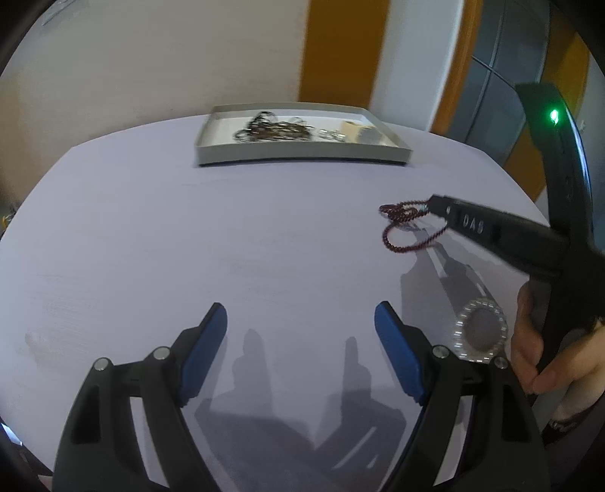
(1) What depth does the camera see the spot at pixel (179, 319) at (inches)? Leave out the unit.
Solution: 5
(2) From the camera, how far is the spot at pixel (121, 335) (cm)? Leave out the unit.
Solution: 12
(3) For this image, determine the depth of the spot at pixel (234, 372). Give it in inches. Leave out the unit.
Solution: 5
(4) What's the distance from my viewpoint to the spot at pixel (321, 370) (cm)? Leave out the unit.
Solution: 13
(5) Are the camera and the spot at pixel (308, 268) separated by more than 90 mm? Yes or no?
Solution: Yes
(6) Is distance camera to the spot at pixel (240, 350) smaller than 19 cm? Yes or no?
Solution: Yes
